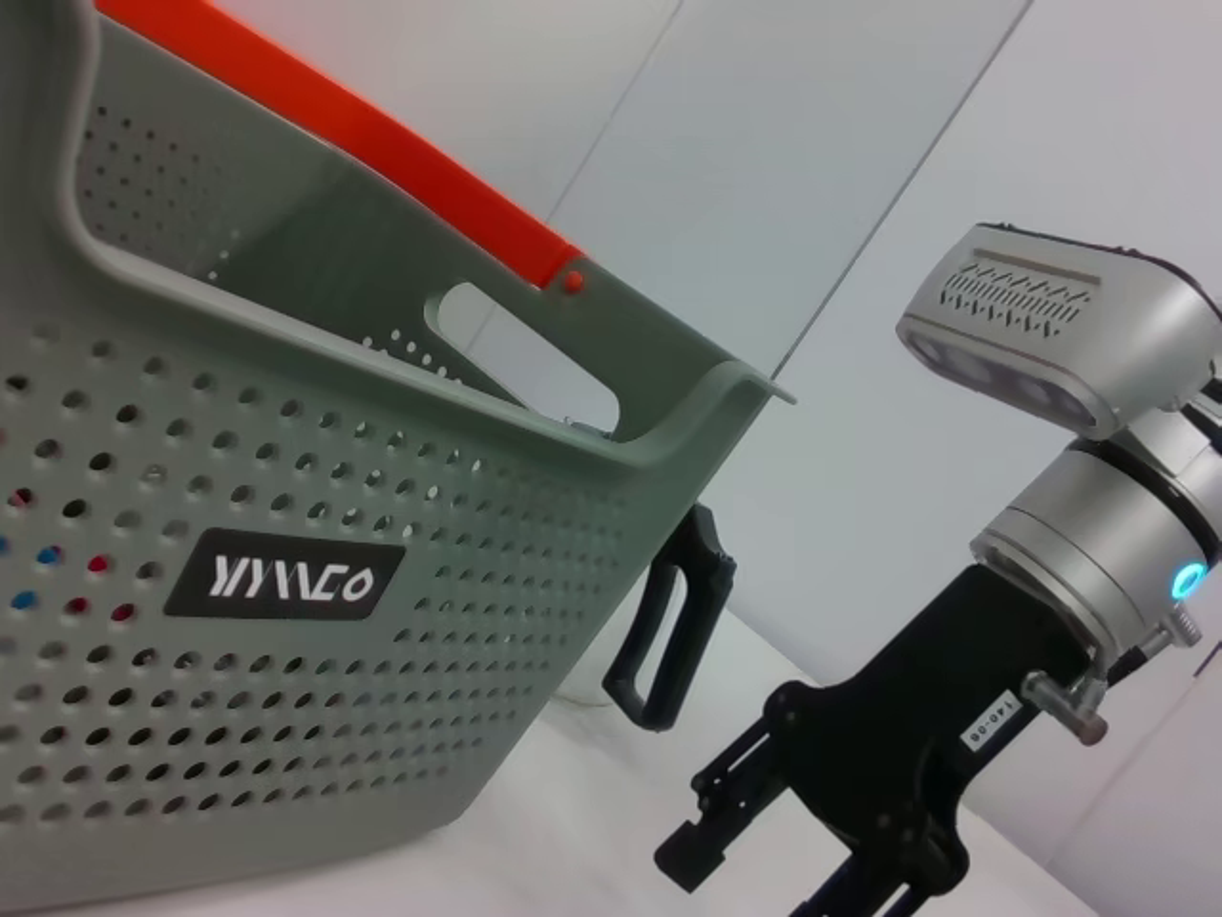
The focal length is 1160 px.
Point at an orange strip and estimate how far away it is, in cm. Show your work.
Location: (193, 29)
Edge pixels: (330, 141), (358, 97)
Apparent span = √((358 − 330)² + (141 − 97)²) = 52 px
Physical span ≈ 2.1 cm
Depth = focal length × physical span / apparent span = 1160 × 2.1 / 52 = 46.8 cm
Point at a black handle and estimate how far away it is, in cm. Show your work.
Location: (694, 553)
Edge pixels: (630, 720), (713, 524)
Apparent span = √((713 − 630)² + (720 − 524)²) = 213 px
Physical span ≈ 10.1 cm
Depth = focal length × physical span / apparent span = 1160 × 10.1 / 213 = 55.0 cm
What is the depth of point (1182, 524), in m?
0.355
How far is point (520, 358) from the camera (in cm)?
69.8
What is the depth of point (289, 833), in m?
0.314
